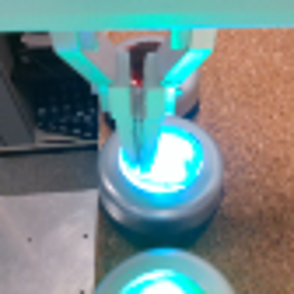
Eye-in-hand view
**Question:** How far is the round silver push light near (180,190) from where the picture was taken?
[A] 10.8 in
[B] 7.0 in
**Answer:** B

